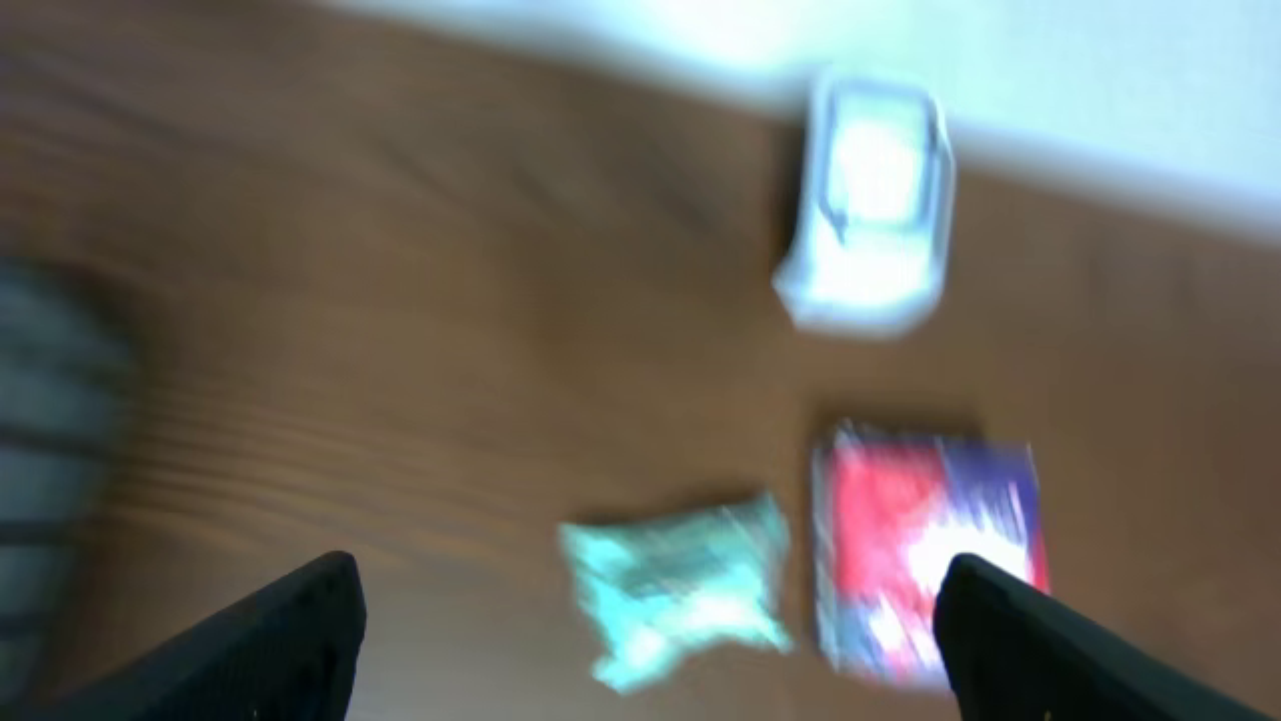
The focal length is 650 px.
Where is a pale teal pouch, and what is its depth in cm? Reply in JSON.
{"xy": [673, 573], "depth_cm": 33.6}
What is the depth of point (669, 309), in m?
0.414
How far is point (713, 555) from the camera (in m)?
0.343
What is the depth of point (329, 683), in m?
0.088
